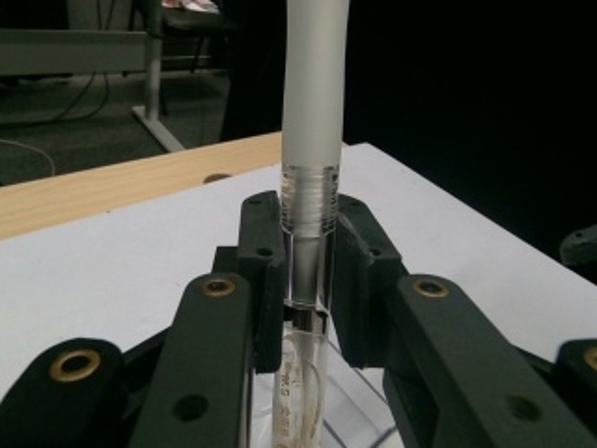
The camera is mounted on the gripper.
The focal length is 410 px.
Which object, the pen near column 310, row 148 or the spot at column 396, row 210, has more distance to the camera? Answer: The spot at column 396, row 210.
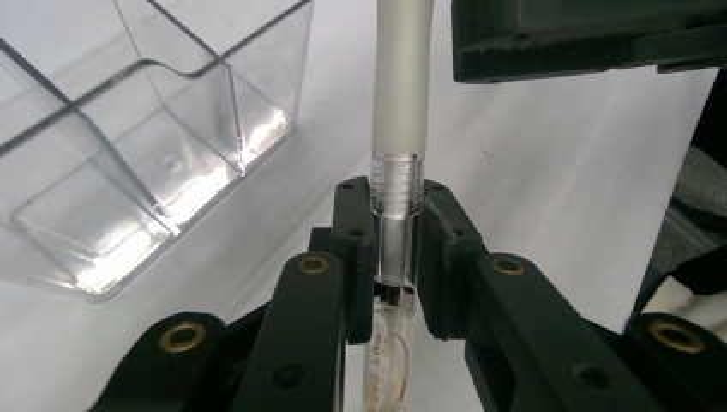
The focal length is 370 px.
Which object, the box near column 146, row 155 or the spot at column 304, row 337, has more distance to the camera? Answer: The box near column 146, row 155.
